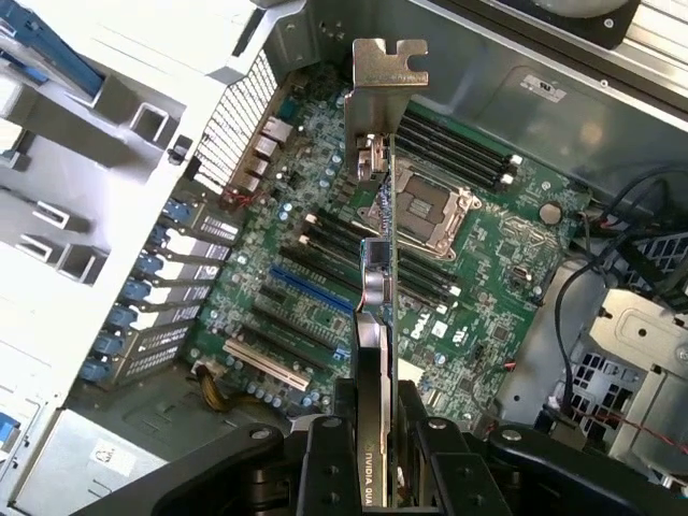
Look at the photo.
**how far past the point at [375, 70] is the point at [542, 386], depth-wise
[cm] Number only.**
26.4

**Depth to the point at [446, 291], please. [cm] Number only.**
39.4

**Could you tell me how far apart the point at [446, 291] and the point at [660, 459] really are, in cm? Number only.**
20.0

